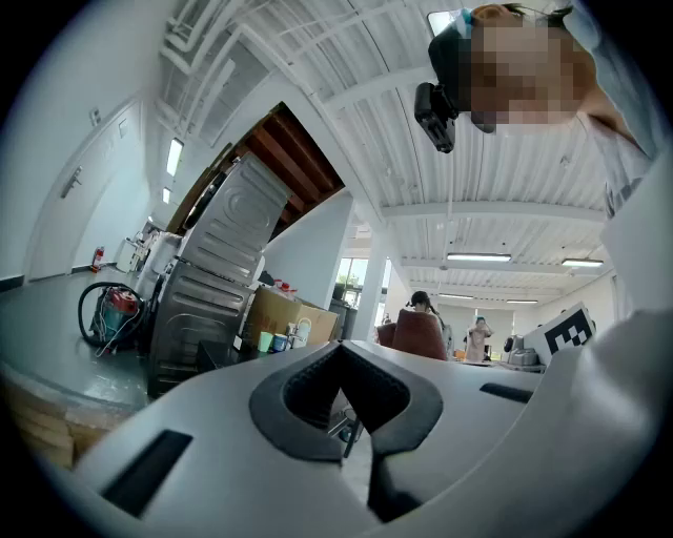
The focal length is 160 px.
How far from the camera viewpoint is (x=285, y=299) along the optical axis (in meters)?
1.12

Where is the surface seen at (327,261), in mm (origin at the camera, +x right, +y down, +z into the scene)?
(-120, -44, 1853)

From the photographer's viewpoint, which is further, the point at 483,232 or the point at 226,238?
the point at 483,232

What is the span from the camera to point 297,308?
104.3cm

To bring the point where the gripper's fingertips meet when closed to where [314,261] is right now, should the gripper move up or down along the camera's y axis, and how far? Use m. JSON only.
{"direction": "up", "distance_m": 0.100}

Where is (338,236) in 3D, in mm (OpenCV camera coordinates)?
(4, -344, 1925)

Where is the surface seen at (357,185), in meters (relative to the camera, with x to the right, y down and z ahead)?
(0.240, -0.995, 1.853)

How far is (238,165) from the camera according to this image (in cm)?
84.5

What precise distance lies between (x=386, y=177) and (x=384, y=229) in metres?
0.91

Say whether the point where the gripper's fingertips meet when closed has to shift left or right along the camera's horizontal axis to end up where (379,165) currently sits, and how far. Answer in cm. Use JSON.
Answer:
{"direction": "right", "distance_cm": 50.8}

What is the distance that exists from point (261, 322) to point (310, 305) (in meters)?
0.58

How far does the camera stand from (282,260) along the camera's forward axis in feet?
7.58

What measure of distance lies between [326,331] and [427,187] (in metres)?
2.16

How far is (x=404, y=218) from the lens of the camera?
2.29m

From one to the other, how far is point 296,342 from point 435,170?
90.30 inches

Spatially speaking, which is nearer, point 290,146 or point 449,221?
point 290,146

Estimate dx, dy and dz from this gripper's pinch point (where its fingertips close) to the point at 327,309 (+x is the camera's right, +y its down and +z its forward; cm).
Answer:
(-11.9, 43.3, 156.9)

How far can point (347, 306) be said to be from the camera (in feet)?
6.92

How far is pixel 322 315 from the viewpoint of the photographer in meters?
1.25

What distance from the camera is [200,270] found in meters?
0.73

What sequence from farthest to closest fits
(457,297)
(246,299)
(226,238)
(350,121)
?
(457,297), (350,121), (246,299), (226,238)

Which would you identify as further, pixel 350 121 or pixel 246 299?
pixel 350 121

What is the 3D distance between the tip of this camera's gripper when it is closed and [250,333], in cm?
78.3

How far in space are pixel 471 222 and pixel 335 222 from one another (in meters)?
2.18

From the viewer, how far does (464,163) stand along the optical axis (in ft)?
4.37

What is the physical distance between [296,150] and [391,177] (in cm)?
124.2

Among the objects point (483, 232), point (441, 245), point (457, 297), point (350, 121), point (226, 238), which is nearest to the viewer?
point (226, 238)
